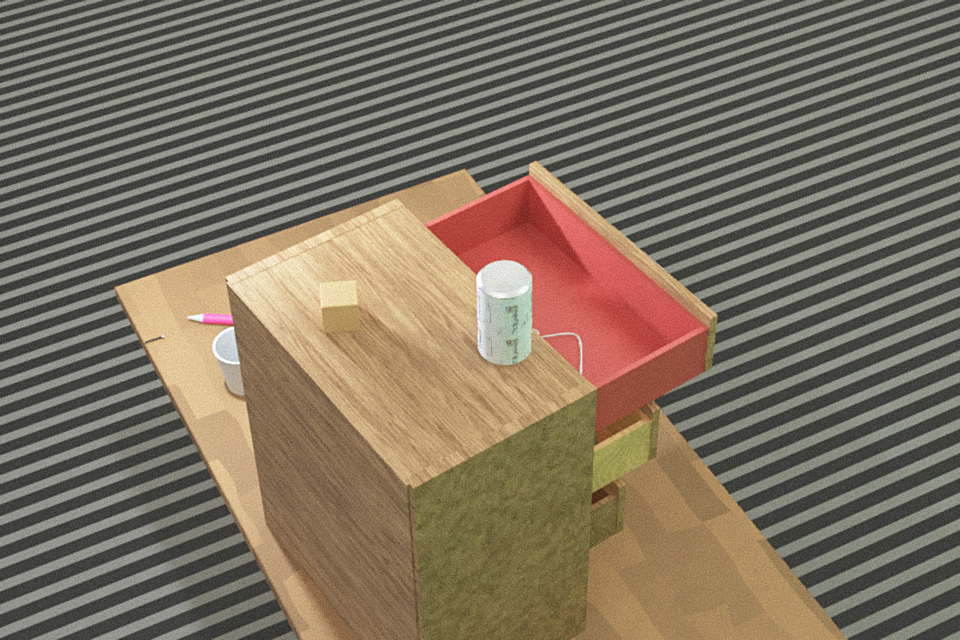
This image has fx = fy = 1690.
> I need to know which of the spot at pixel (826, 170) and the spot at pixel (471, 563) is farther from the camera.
the spot at pixel (826, 170)
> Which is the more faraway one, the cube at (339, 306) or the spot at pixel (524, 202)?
the spot at pixel (524, 202)
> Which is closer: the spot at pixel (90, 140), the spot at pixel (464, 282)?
the spot at pixel (464, 282)
